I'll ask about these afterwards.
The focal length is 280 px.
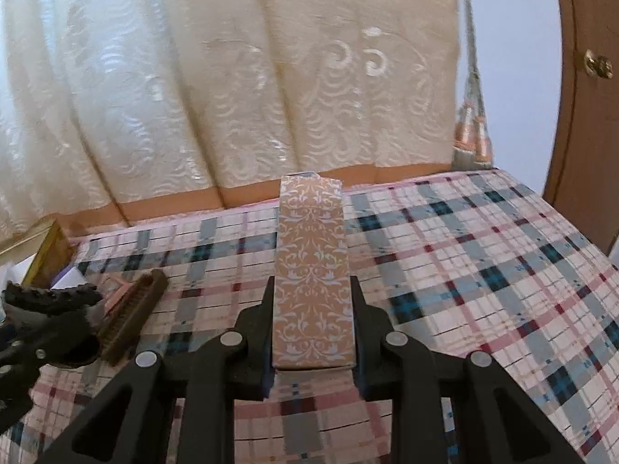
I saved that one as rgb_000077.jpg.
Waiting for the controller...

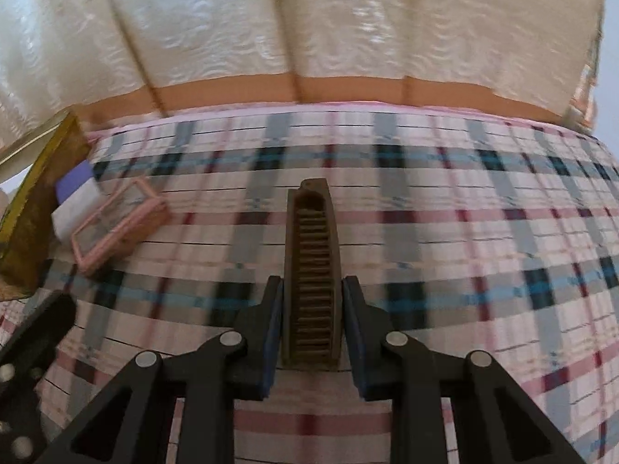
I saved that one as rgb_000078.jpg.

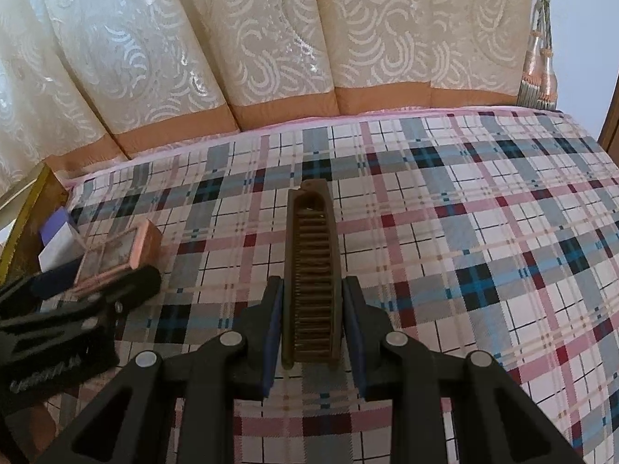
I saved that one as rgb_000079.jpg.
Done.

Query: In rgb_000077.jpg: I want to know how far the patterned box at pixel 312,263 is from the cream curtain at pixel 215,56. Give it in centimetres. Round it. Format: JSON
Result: {"estimate_cm": 24}
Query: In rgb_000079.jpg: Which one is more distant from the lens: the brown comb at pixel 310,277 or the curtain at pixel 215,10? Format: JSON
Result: {"estimate": "curtain"}
